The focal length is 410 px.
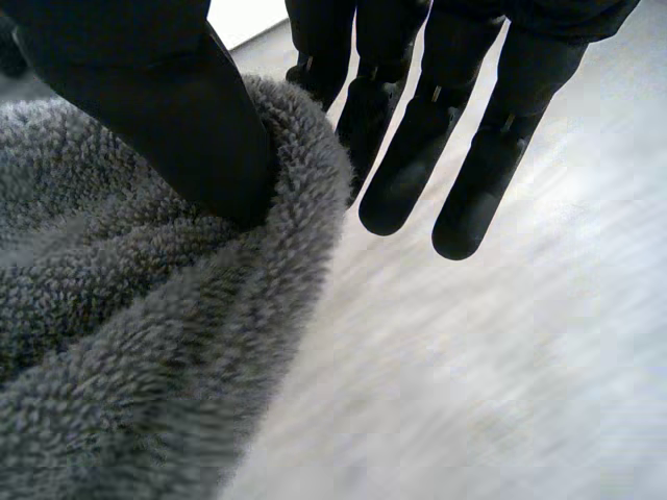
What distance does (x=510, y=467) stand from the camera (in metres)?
0.525

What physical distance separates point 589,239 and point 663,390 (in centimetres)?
24.5

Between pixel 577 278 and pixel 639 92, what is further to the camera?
pixel 639 92

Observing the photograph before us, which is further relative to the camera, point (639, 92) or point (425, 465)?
point (639, 92)

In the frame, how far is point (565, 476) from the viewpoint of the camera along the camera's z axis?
1.702ft

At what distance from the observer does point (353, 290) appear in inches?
25.51

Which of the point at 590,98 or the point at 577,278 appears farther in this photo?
the point at 590,98

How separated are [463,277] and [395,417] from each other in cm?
24.2

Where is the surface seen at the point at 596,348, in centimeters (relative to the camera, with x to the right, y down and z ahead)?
(39.3, 15.0, 59.9)

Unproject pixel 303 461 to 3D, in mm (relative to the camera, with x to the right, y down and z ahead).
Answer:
(-34, 279, 529)

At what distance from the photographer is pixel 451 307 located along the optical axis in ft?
2.073

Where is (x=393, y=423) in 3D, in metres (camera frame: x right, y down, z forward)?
(0.086, 0.238, 0.551)

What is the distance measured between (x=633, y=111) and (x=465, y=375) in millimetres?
671

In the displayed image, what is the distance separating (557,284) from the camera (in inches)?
25.55

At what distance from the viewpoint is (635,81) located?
2.852 feet

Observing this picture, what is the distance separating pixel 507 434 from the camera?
1.782 ft

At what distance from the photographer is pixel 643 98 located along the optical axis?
845 millimetres

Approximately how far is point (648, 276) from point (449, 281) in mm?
321

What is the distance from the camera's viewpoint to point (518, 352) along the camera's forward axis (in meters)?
0.598

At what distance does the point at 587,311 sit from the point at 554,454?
0.221 metres
